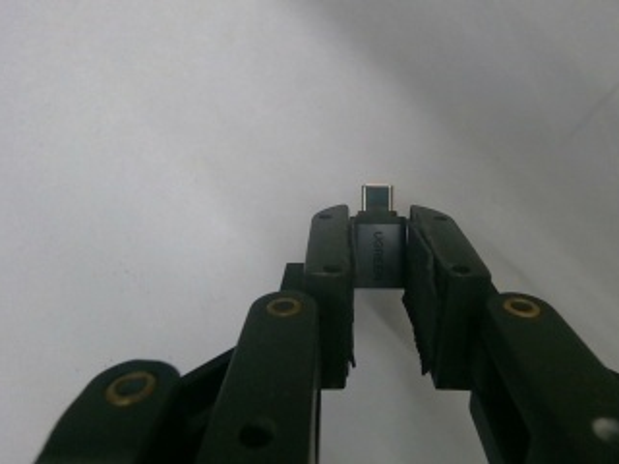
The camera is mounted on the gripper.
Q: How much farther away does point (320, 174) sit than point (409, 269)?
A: About 5 centimeters.
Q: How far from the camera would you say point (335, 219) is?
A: Roughly 10 centimeters.
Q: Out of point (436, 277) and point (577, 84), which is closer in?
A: Point (436, 277) is closer.
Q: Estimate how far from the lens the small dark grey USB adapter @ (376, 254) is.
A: The depth is 10 centimeters.
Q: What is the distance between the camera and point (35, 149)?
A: It's 16 centimeters away.
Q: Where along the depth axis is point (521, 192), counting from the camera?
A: I'd say 13 centimeters.
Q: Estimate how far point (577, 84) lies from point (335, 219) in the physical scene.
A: Somewhere around 10 centimeters.
